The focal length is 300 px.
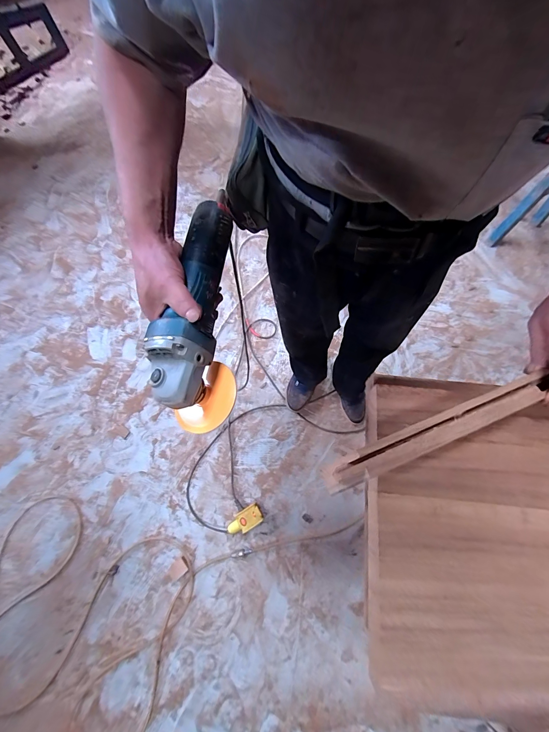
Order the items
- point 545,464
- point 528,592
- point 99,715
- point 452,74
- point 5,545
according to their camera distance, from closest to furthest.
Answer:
point 452,74
point 528,592
point 545,464
point 99,715
point 5,545

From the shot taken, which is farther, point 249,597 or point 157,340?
point 249,597

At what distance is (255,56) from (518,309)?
1.48 meters

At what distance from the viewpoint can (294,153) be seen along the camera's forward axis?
0.937ft

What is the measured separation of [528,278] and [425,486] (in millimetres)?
1460

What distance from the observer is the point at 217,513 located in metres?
1.06

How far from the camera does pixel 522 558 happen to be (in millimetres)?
301

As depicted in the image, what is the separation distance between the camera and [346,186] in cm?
28.2

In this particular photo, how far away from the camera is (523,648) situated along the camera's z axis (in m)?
0.28

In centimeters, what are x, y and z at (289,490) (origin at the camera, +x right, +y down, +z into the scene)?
(5.4, 45.1, 108.4)

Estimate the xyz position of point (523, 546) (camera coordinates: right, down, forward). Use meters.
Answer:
(0.255, 0.184, 0.305)

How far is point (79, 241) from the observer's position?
1.51 metres

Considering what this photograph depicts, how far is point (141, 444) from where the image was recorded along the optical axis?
3.750 ft

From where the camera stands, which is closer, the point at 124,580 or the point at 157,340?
the point at 157,340

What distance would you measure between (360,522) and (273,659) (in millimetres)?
480

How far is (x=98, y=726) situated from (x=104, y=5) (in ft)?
5.02

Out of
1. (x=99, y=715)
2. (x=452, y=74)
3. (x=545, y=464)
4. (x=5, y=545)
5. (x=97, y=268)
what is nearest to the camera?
(x=452, y=74)

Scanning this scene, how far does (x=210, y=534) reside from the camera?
1035 millimetres

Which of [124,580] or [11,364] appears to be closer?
[124,580]

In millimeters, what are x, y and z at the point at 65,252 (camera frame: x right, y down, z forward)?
(-1036, -562, 1478)

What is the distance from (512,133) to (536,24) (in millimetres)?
55

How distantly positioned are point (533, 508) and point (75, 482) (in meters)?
1.32

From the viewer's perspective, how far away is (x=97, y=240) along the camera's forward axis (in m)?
1.51
